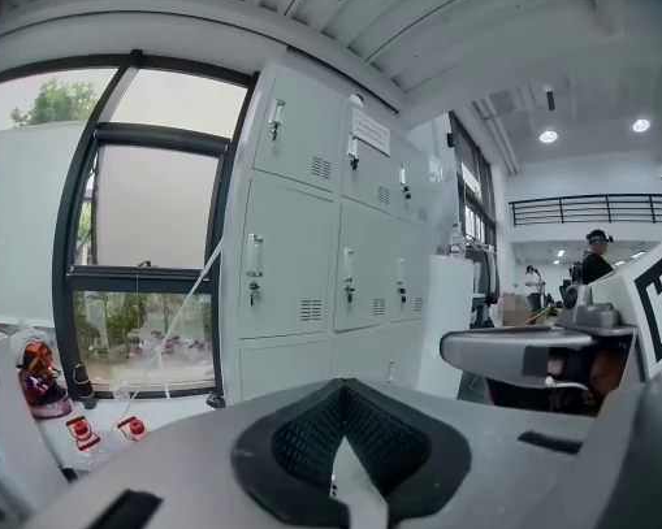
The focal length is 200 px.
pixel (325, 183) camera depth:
611 mm.
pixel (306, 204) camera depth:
572 mm.
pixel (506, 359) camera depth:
86 mm.
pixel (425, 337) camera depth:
933 mm.
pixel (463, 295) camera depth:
1076 mm.
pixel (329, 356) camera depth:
601 mm.
